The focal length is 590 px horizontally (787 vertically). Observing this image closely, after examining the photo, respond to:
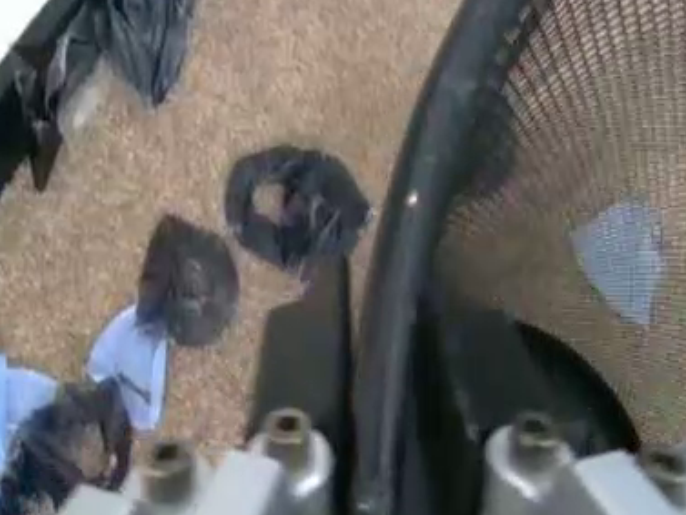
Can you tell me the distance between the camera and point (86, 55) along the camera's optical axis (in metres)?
0.348

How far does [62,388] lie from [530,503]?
0.300 metres

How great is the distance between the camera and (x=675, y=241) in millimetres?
387

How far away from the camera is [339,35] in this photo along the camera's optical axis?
0.399 m

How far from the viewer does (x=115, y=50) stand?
35.4 cm

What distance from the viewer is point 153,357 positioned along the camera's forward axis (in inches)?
13.10

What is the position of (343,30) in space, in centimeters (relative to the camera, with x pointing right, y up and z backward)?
(0.0, 11.3, -40.0)

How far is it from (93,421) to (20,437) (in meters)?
0.038

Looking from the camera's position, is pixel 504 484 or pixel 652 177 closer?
pixel 504 484

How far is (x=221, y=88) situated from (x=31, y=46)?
110 millimetres

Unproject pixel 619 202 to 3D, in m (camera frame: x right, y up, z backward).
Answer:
(0.178, 0.026, -0.387)

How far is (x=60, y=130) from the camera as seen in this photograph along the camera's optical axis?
356 mm

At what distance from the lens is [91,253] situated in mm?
344

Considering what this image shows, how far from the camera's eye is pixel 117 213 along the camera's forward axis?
352 mm

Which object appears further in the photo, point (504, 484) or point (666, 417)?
point (666, 417)

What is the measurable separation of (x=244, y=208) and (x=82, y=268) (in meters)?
0.098

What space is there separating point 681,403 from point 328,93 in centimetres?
26.2

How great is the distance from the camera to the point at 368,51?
398 millimetres

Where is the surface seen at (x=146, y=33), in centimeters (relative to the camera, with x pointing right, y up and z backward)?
(-12.0, 10.2, -36.2)

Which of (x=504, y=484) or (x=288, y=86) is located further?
(x=288, y=86)

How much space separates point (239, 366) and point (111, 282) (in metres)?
0.083
